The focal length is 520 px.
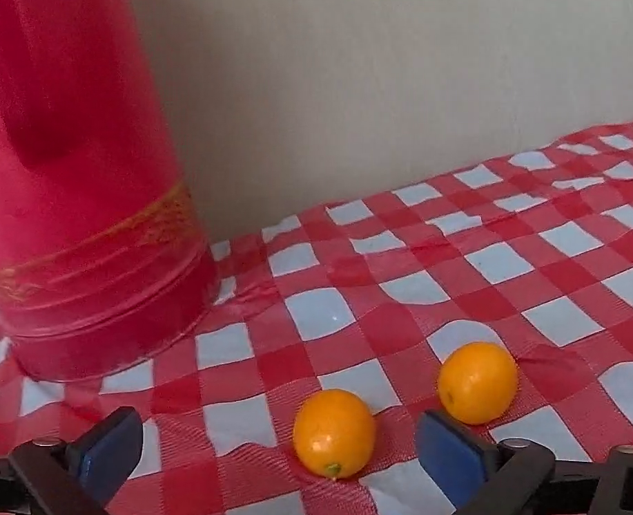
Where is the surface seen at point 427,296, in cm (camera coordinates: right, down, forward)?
(5.9, 2.0, 26.9)

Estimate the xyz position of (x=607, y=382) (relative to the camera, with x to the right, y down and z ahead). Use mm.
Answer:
(124, 50, 189)

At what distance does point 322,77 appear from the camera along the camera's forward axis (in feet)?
1.247

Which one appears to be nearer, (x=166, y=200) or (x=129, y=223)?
(x=129, y=223)

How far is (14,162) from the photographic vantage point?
0.206 metres

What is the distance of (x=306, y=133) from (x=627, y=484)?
0.351 meters

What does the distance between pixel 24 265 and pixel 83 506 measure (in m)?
0.199

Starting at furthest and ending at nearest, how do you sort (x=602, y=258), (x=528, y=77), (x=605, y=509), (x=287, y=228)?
(x=528, y=77)
(x=287, y=228)
(x=602, y=258)
(x=605, y=509)

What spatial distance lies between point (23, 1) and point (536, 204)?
32.4cm

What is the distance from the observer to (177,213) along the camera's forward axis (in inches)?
11.15

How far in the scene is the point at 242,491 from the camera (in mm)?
183

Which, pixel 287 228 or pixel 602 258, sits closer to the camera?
pixel 602 258

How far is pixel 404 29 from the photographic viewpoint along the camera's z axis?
0.379 meters

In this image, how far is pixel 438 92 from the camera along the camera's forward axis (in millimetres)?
407

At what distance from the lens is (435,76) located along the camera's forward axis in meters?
0.401

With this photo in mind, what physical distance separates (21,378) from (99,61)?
0.616 feet

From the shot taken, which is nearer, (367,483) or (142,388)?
(367,483)

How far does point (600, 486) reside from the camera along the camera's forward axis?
0.076 meters

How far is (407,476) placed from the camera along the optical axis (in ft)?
0.574

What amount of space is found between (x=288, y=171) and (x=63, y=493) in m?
0.347

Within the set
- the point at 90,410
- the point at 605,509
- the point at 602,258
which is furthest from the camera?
the point at 602,258

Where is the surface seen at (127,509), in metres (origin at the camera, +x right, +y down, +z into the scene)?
(-0.076, 0.102, 0.181)

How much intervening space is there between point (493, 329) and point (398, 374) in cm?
5.2
